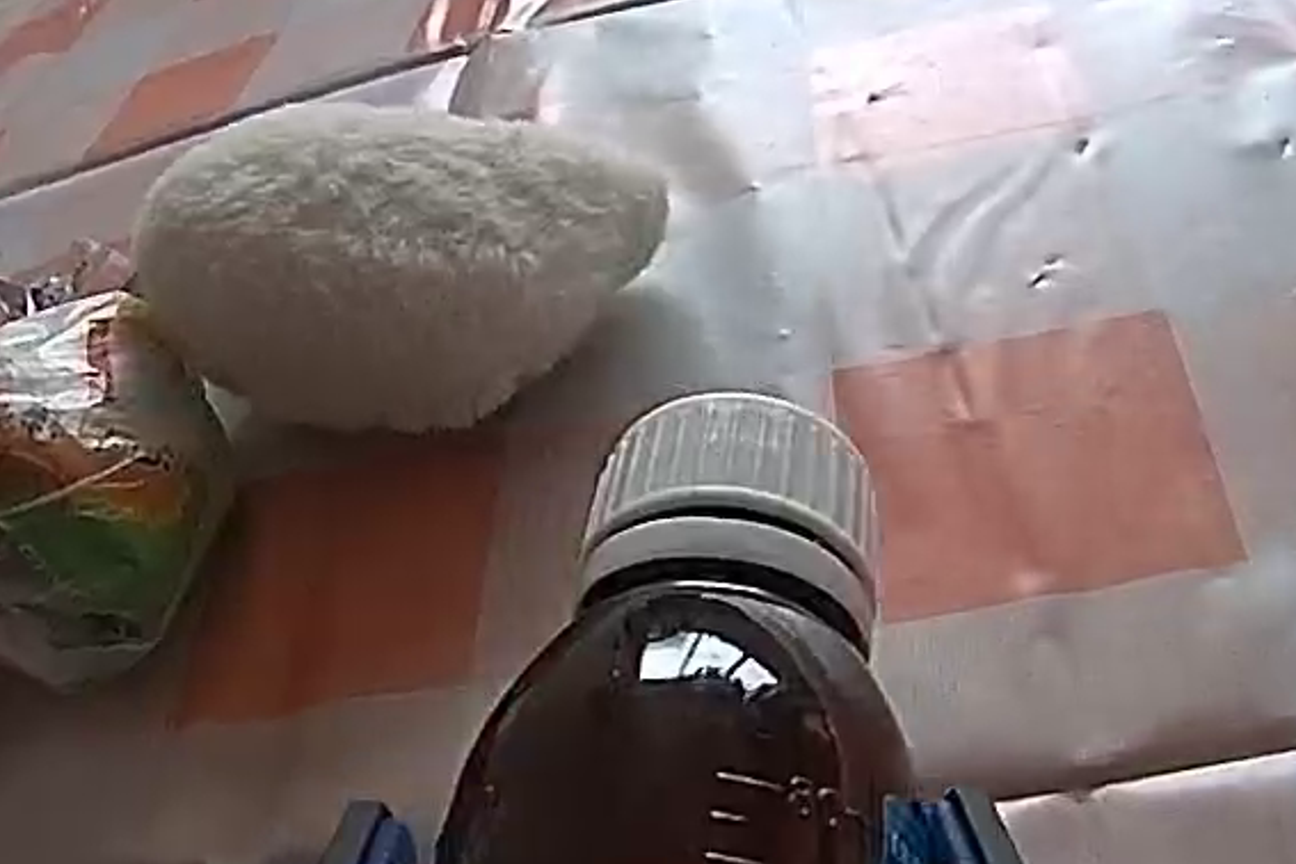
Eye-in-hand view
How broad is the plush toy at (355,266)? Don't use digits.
Two inches.

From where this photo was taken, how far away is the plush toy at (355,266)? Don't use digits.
Nine inches.

